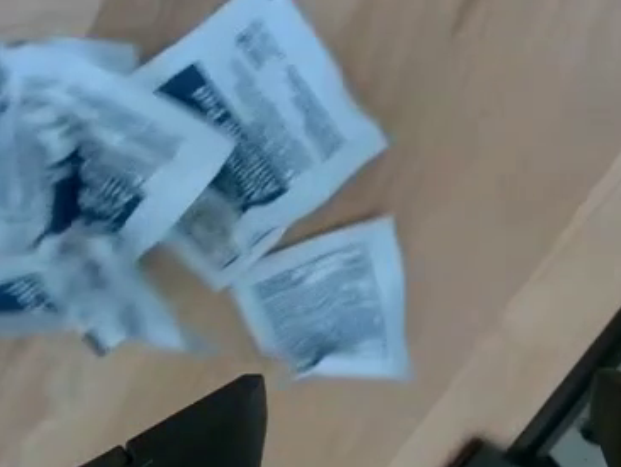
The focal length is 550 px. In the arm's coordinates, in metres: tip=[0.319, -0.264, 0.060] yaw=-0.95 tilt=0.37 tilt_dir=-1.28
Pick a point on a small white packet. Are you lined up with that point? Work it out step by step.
Small white packet: pixel (319, 296)
Going straight down, the gripper lands at: (347, 284)
Error right in the picture ≈ -0.008 m
Error up in the picture ≈ -0.002 m
Picture right, in the arm's axes = (cos(yaw), sin(yaw)) = (cos(-0.95), sin(-0.95)) = (0.582, -0.813)
Picture up, in the arm's axes = (-sin(yaw), cos(yaw)) = (0.813, 0.582)
Move = error right × picture right + error up × picture up = -0.008 × (0.582, -0.813) + (-0.002) × (0.813, 0.582) = (-0.006, 0.005) m
Goal = tip + move = (0.319, -0.264) + (-0.006, 0.005) = (0.313, -0.259) m
Length of the move = √((-0.006)² + 0.005²) = 0.008 m
Lined up (within 0.02 m)? 0.008 < 0.02, so yes
